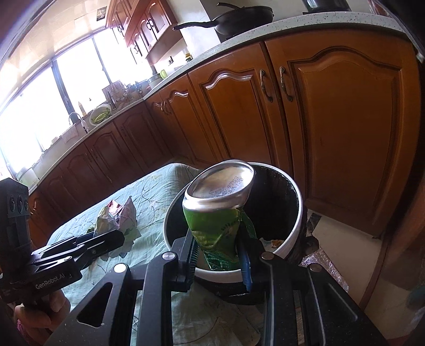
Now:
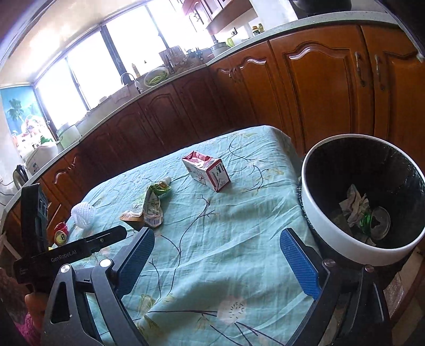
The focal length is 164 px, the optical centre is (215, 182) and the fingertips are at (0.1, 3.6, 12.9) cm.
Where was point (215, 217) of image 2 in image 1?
[125, 249]
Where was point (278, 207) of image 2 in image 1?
[156, 239]
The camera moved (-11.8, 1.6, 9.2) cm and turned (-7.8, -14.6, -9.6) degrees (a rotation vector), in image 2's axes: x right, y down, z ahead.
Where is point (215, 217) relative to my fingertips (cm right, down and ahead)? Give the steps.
In image 1: (125, 249)
Lens distortion: too large to triangulate
Depth by eye ~ 22.2 cm
Right of the camera = (x - centre x) * depth / focal length = (215 - 215) * 22.2 / 164 = 0.0 cm
Down from the camera = (y - centre y) * depth / focal length = (217 - 182) * 22.2 / 164 = 4.7 cm
Offset = (right, down, depth) - fingertips = (0.0, 4.7, 22.2) - (0.1, 3.6, 12.9) = (-0.1, 1.1, 9.3) cm
Between the fingers? no
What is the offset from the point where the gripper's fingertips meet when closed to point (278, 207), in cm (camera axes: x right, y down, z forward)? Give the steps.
In image 1: (156, 239)
Lens distortion: too large to triangulate
Depth by eye ~ 18.9 cm
Right of the camera ~ 7.6 cm
Down from the camera ~ 3.0 cm
Offset = (right, down, depth) - fingertips = (7.6, 3.0, 18.9) - (0.1, 3.6, 12.9) = (7.5, -0.6, 6.0) cm
Between the fingers? no
